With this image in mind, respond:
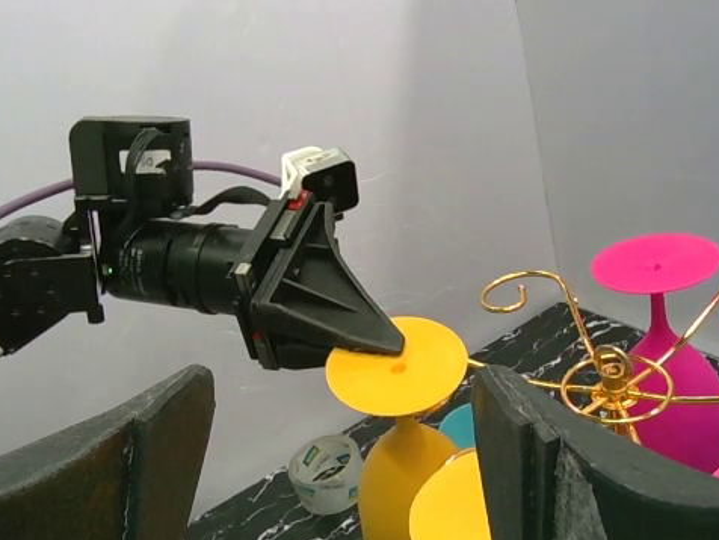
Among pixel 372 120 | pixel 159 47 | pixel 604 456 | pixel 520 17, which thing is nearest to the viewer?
pixel 604 456

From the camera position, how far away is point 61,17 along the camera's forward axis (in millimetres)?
631

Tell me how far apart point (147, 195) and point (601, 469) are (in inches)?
13.09

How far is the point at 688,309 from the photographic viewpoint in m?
0.82

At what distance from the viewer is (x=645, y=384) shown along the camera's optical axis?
0.32m

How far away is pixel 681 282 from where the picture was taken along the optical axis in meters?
0.33

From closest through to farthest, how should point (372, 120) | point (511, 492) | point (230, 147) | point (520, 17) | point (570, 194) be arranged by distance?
1. point (511, 492)
2. point (230, 147)
3. point (372, 120)
4. point (520, 17)
5. point (570, 194)

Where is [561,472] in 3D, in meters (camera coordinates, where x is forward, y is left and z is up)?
(0.084, -0.029, -0.029)

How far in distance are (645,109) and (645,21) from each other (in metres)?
0.10

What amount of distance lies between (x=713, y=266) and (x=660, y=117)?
0.49 metres

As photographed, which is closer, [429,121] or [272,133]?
[272,133]

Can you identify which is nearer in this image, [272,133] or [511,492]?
[511,492]

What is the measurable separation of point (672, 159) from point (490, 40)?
0.991 feet

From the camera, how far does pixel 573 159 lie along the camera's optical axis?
35.22 inches

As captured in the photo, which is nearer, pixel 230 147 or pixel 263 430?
pixel 230 147

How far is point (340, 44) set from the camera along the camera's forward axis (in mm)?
765

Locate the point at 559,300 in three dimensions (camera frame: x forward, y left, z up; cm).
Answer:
(102.9, -35.0, -5.3)

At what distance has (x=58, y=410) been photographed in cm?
71.2

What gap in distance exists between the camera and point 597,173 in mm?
867

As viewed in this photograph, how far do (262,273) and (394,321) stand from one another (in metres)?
0.08

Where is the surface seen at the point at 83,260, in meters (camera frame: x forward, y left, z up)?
(0.356, 0.164, 0.005)

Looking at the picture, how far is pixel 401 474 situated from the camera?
0.34 meters

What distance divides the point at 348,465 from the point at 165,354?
0.887 feet
